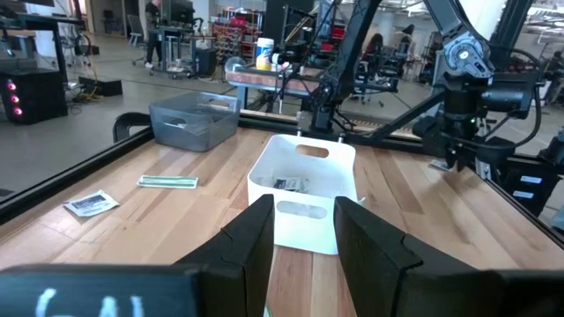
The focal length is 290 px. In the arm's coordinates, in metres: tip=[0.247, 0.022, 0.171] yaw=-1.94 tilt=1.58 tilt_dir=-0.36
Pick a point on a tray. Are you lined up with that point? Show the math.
Tray: at (304, 180)
Where the gripper would land, going straight down: below the image
Error right in the image ≈ 0.039 m
Error up in the image ≈ 0.369 m
Image right, in the arm's axes = (cos(yaw), sin(yaw)) = (cos(-1.94), sin(-1.94)) = (-0.361, -0.933)
Image up, in the arm's axes = (-sin(yaw), cos(yaw)) = (0.933, -0.361)
Move = error right * image right + error up * image up = 0.039 * (-0.361, -0.933) + 0.369 * (0.933, -0.361) = (0.330, -0.170) m
Target = tip + move = (0.247, 0.022) + (0.330, -0.170) = (0.577, -0.148) m
Distance to move = sqrt(0.330^2 + (-0.170)^2) = 0.371 m
Lined up (within 0.02 m)? 0.371 >= 0.02, so no
